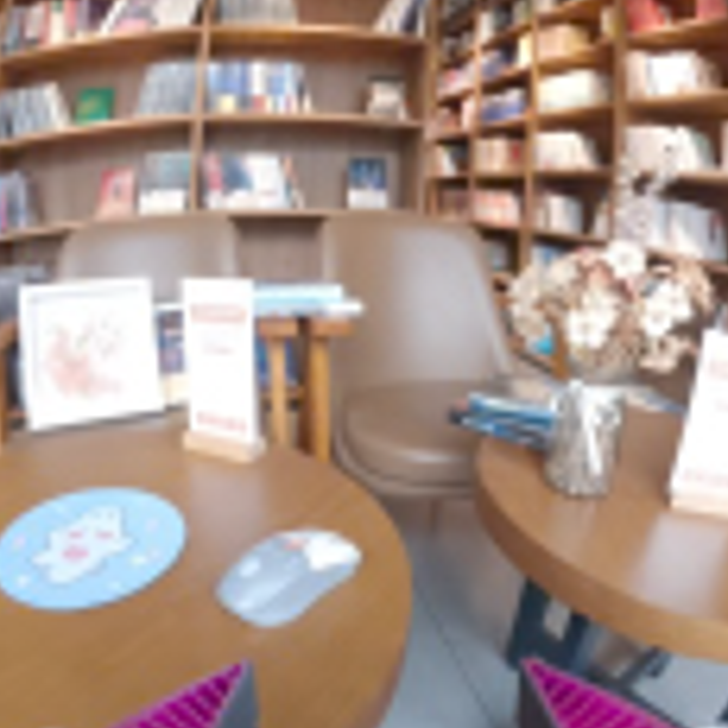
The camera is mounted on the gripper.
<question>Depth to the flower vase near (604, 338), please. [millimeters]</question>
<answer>485 mm.</answer>
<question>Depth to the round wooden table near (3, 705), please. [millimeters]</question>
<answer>260 mm.</answer>
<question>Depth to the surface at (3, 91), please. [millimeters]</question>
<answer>1624 mm.</answer>
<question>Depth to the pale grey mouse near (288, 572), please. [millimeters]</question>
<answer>401 mm.</answer>
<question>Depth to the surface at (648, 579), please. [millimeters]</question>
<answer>442 mm.</answer>
